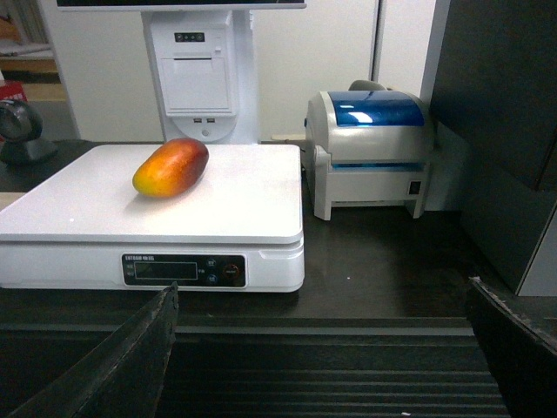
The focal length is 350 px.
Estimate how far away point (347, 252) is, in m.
0.48
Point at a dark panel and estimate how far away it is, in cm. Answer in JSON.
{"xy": [505, 131], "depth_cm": 32.0}
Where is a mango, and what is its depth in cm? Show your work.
Pixel: (171, 168)
Endpoints: (154, 151), (191, 187)
Size in pixels = sqrt((191 - 154)^2 + (187 - 151)^2) = 52 px
Actual size ≈ 6.0 cm
Distance = focal length * actual size / size in pixels = 350 * 6.0 / 52 = 40.4 cm
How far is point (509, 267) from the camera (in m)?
0.42
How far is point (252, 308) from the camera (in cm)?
39.0
